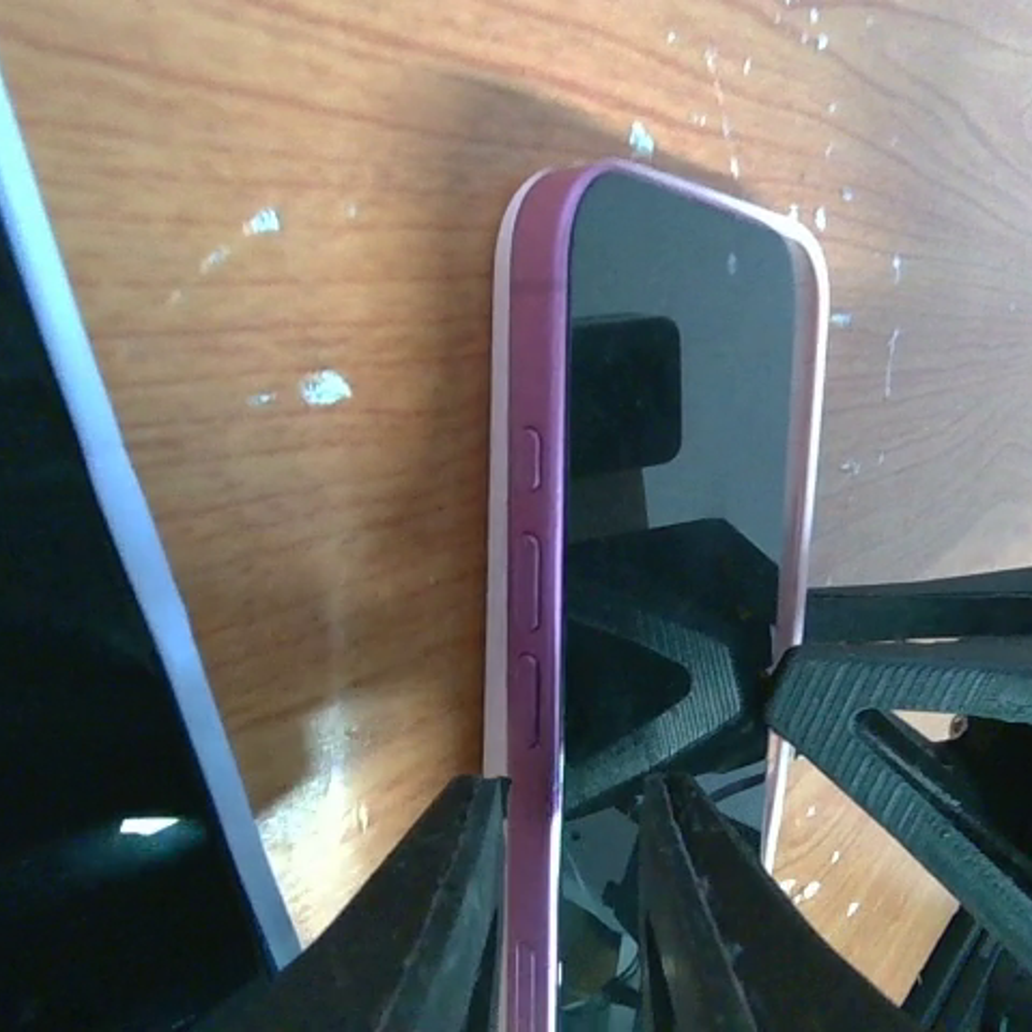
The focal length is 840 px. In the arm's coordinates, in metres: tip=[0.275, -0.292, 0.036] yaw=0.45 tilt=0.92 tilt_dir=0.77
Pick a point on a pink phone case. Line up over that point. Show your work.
Pink phone case: pixel (536, 226)
Spot straight below the gripper: (417, 759)
Gap right in the picture ≈ 0.013 m
Gap up in the picture ≈ 0.068 m
Picture right, in the arm's axes = (cos(yaw), sin(yaw)) = (cos(0.45), sin(0.45)) = (0.900, 0.435)
Picture up, in the arm's axes = (-sin(yaw), cos(yaw)) = (-0.435, 0.900)
Move = gap right × picture right + gap up × picture up = 0.013 × (0.900, 0.435) + 0.068 × (-0.435, 0.900) = (-0.018, 0.067) m
New position = tip + move = (0.275, -0.292) + (-0.018, 0.067) = (0.257, -0.225) m
Distance to move = √((-0.018)² + 0.067²) = 0.069 m
Lined up before the move (within 0.02 m)? 0.069 ≥ 0.02, so no
